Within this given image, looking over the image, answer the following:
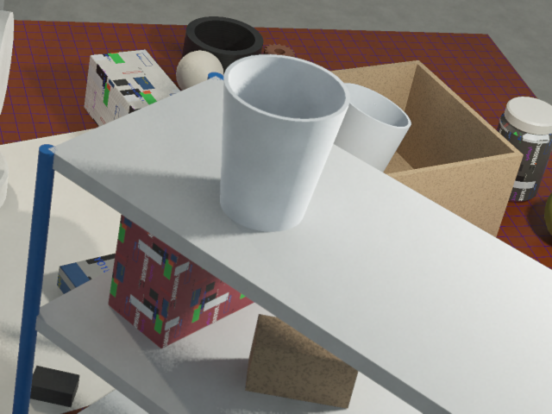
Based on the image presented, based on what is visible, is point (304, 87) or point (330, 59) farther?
point (330, 59)

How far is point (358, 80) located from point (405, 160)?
132mm

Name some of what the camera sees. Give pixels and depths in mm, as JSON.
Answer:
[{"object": "ball", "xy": [197, 68], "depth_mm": 1660}, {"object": "cup", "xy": [274, 146], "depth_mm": 906}]

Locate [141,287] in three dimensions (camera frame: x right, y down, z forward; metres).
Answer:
(-0.100, 0.060, 1.057)

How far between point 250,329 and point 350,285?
0.650ft

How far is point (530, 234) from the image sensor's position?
1.58 meters

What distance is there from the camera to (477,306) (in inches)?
36.57

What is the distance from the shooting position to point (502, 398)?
85.7 cm

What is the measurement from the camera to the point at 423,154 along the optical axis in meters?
1.63

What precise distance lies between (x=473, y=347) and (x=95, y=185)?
281 millimetres

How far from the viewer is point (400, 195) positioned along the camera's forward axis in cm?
102.3

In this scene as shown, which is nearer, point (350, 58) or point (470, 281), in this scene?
point (470, 281)

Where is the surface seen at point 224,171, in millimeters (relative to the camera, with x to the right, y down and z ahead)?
(-34, -24, 947)

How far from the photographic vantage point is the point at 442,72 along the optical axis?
1867 millimetres

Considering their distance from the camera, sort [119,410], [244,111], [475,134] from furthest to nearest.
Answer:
[475,134] > [119,410] > [244,111]

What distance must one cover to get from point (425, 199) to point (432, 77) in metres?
0.59

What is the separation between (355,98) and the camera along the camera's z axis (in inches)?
60.35

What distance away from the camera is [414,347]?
0.88 meters
